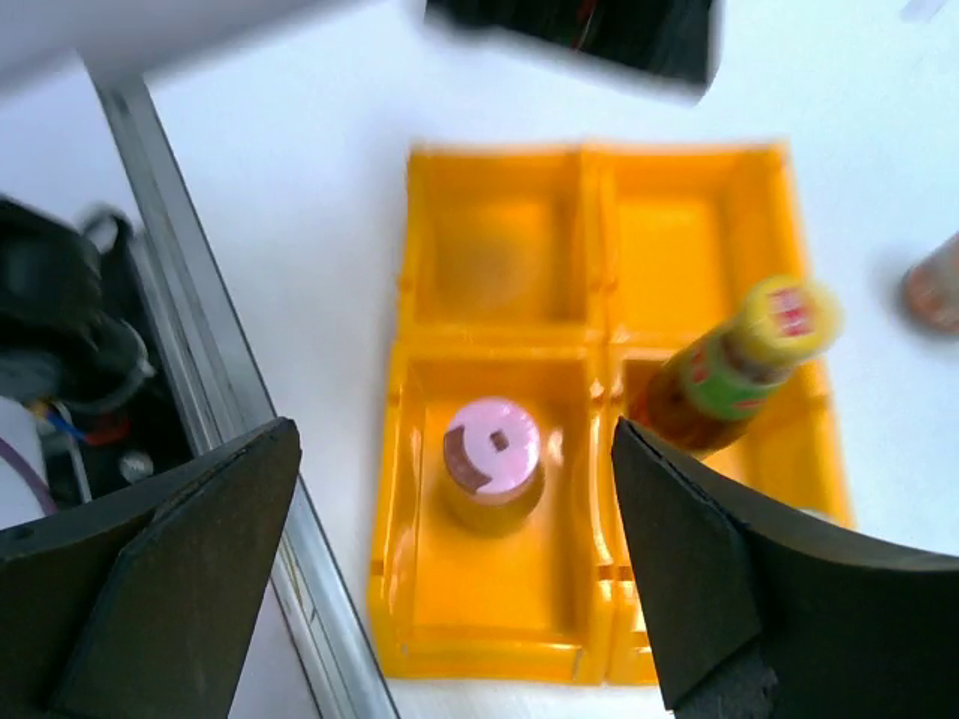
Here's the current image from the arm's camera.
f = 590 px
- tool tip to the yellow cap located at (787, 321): 13.4 cm
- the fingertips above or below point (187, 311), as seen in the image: below
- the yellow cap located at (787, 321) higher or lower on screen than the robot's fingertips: higher
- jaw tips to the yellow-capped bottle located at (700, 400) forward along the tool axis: 7.1 cm
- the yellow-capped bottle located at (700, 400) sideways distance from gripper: right 10.3 cm
